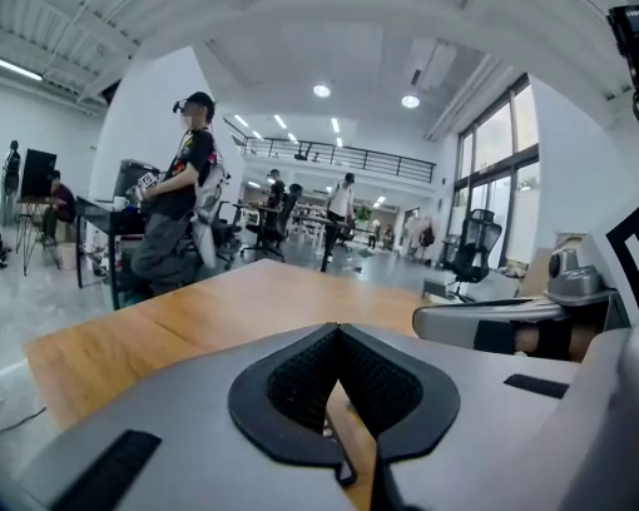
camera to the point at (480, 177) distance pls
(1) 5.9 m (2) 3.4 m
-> 2
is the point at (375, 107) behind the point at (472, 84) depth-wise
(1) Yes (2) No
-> 1
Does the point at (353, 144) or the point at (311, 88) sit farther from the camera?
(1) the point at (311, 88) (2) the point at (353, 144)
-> 2
